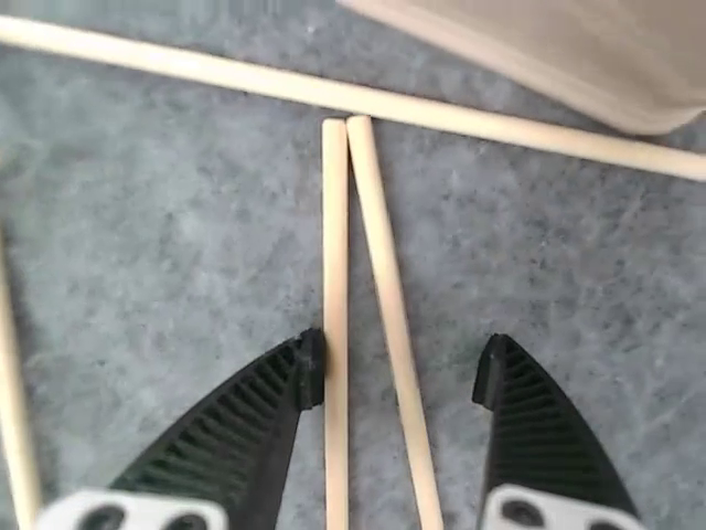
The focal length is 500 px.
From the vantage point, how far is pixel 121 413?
12.3 centimetres

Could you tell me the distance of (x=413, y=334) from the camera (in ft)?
0.41

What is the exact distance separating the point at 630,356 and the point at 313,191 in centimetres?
9.0

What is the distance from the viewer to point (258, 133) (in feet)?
0.38

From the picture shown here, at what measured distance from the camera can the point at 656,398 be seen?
0.13 m

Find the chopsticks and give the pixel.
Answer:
(334, 276)

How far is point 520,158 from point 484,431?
0.226ft

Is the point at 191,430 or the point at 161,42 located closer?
the point at 191,430

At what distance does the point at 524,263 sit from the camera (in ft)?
0.40

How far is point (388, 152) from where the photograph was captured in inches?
4.63

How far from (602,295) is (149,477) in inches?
4.24

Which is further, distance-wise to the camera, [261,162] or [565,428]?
[261,162]

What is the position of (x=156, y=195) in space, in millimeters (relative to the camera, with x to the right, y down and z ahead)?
(-48, -16, 116)

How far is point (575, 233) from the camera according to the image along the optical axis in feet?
0.40

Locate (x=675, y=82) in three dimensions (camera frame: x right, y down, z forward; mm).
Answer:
(73, -43, 116)

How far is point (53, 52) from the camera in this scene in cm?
11.0

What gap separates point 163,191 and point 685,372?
0.14m
